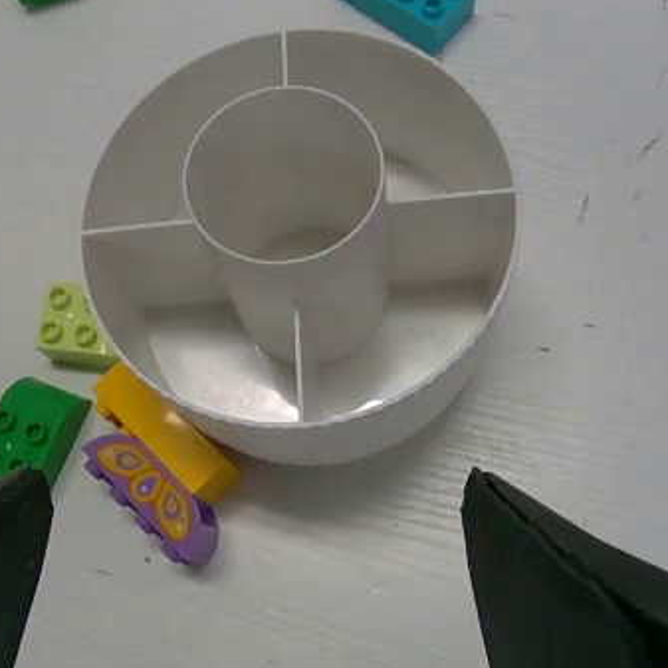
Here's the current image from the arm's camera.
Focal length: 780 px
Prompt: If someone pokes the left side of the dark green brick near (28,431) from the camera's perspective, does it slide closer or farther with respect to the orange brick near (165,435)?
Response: closer

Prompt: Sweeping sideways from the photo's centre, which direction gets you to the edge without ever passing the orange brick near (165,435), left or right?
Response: right

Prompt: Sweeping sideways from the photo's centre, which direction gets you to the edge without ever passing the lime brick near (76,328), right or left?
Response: right

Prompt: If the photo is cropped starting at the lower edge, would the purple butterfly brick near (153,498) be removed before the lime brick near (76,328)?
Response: yes

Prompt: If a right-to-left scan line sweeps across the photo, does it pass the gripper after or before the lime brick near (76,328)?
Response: before

